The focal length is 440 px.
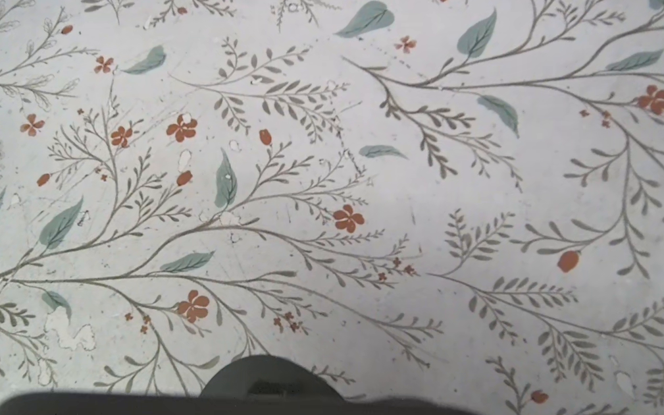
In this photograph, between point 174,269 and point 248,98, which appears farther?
point 248,98

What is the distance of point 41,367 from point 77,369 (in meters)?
0.020

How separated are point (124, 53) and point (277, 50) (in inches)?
3.70

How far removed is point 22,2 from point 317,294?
10.40 inches

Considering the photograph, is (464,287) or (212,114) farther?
(212,114)

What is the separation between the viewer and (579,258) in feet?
0.745

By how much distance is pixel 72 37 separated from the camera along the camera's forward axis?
0.263 m

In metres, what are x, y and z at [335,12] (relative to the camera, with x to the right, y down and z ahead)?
(-0.001, -0.105, 0.272)

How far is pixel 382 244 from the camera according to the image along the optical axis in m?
0.225

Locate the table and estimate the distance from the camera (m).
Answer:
[309, 139], 0.243 m

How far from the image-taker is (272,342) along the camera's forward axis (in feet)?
0.674

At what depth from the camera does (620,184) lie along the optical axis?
0.241 meters

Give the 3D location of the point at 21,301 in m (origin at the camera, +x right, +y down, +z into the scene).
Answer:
(-0.164, 0.046, 0.204)

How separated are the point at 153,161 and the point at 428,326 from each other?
0.164m

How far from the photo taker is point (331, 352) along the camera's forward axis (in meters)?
0.206

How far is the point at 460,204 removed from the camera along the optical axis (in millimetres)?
233

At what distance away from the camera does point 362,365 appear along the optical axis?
0.204 metres
